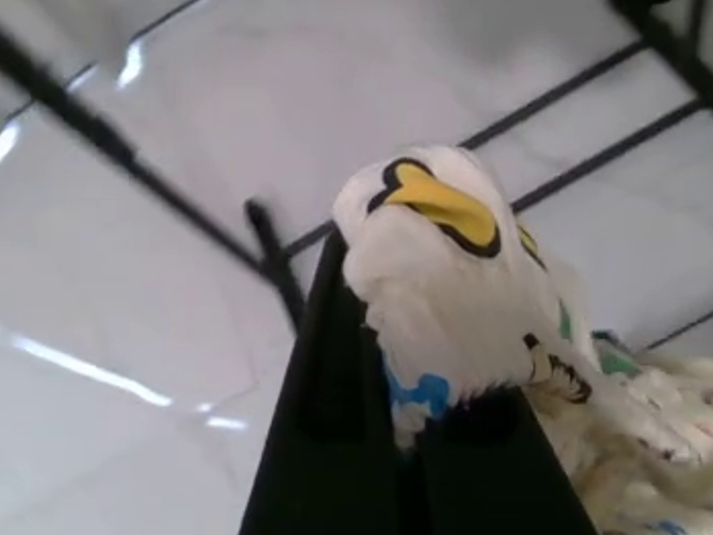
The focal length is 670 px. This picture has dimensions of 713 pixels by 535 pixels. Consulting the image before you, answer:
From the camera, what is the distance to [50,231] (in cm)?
130.4

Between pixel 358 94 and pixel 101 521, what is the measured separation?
0.854 meters

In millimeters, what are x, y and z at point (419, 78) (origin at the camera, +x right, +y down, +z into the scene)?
(112, -340, 1196)

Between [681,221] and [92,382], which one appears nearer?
[681,221]

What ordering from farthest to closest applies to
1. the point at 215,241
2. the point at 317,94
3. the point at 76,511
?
1. the point at 317,94
2. the point at 76,511
3. the point at 215,241

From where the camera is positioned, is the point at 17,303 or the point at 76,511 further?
the point at 17,303

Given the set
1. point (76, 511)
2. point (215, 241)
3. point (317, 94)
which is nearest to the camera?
point (215, 241)

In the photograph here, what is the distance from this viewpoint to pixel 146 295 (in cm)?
118.1

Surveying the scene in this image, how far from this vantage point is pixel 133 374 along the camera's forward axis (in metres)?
1.129

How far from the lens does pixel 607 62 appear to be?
42.96 inches

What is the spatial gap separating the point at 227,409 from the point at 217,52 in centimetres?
75.2

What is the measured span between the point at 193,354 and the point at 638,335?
68.4 cm

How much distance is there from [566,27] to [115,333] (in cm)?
94.9

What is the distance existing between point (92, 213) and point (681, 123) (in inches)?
41.35

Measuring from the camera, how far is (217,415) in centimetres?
105.5

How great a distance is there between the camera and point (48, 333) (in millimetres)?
1216

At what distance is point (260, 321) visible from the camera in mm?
1094

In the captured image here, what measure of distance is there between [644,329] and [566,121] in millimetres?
358

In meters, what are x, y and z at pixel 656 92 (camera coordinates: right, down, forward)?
(0.465, -0.272, 1.049)

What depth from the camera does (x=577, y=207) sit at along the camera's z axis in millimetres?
1018

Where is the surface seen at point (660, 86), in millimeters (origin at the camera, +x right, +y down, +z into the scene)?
(471, -282, 1050)

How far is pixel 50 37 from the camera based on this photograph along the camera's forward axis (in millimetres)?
1274
